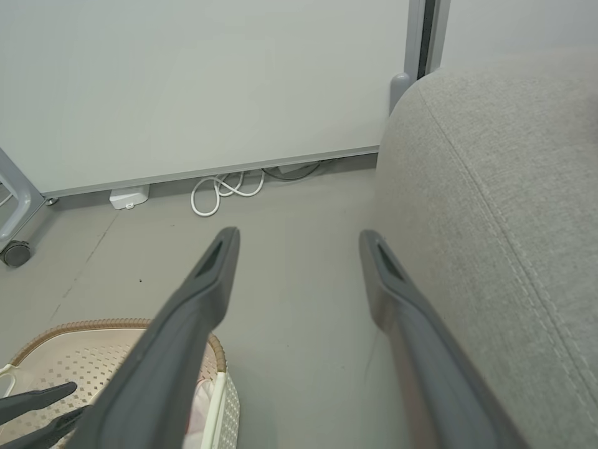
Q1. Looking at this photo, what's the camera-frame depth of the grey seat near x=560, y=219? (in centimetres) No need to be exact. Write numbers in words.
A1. Seventeen centimetres.

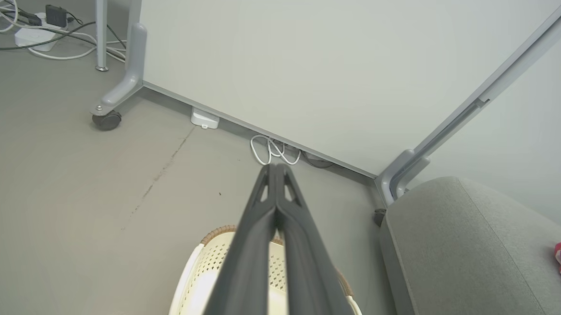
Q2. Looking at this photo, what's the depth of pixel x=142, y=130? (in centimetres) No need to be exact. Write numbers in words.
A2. Seventy centimetres.

